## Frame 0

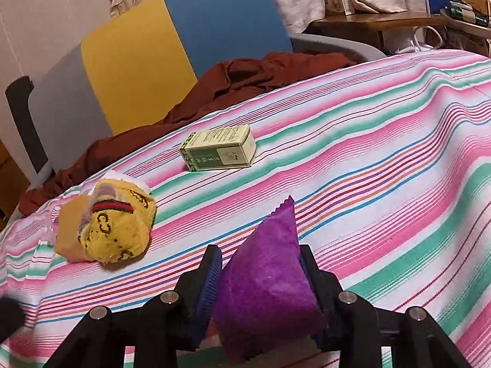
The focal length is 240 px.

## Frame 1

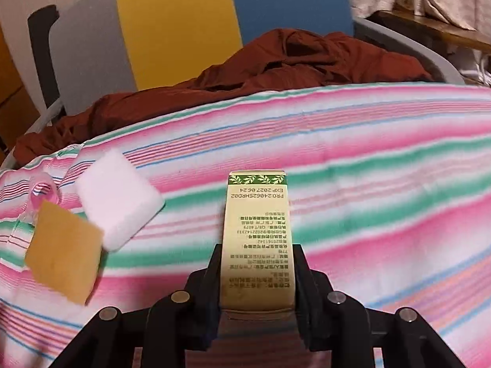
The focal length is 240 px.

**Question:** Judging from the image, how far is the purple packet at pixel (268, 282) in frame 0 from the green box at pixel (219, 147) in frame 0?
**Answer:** 16.3 centimeters

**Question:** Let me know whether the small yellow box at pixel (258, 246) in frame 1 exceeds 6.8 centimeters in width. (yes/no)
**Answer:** no

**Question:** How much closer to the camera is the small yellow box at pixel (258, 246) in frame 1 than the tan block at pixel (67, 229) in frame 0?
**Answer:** 8.0 centimeters

